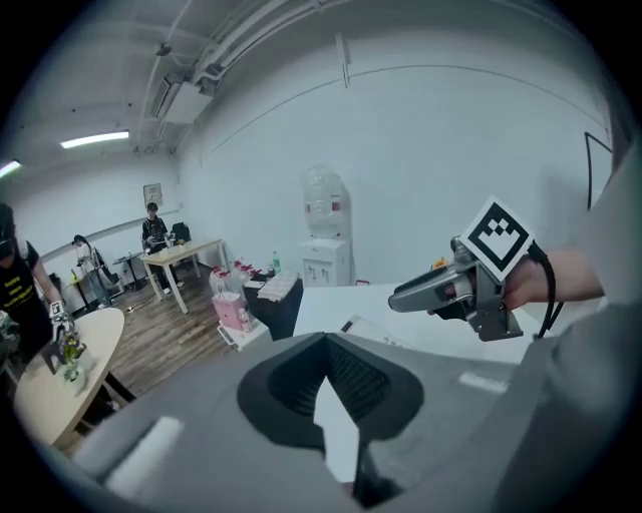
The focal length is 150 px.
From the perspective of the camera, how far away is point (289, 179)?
1285 millimetres

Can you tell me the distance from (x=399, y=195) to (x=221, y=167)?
228.5 cm

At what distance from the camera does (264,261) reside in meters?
1.84

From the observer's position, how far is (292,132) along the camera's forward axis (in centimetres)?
110.5

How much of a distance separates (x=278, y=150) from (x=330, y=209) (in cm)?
88.3

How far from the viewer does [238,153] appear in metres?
1.49

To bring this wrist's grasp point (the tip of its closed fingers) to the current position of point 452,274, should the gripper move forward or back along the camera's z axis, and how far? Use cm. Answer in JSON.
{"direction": "forward", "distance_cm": 3.3}

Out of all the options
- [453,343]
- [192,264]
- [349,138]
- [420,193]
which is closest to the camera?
[453,343]

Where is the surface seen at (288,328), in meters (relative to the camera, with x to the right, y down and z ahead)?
(-0.288, 0.596, 1.184)

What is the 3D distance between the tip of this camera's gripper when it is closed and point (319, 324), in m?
0.38

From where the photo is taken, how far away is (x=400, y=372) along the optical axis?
0.187ft

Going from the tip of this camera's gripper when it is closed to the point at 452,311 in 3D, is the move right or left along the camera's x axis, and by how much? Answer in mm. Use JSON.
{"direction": "right", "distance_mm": 188}

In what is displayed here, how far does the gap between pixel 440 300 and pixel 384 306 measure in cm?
39.5

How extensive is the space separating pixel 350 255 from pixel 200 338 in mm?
1736

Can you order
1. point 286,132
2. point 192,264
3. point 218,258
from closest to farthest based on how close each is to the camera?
1. point 286,132
2. point 218,258
3. point 192,264

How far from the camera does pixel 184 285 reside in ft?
7.41

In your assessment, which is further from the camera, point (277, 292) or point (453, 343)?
point (277, 292)

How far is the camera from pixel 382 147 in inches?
33.47

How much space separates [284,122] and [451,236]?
166.4 centimetres

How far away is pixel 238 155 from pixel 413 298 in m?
2.18

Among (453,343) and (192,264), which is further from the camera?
(192,264)

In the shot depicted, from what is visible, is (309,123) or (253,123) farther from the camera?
(253,123)

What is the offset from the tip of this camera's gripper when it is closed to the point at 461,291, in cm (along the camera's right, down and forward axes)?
(15.3, -1.4, 2.6)

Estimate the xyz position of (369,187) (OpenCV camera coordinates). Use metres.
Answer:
(0.332, -0.493, 0.993)

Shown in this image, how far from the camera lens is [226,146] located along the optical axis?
1.56m

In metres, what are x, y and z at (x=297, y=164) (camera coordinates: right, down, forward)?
(-0.221, -0.811, 1.194)

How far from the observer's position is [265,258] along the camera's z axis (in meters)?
1.81
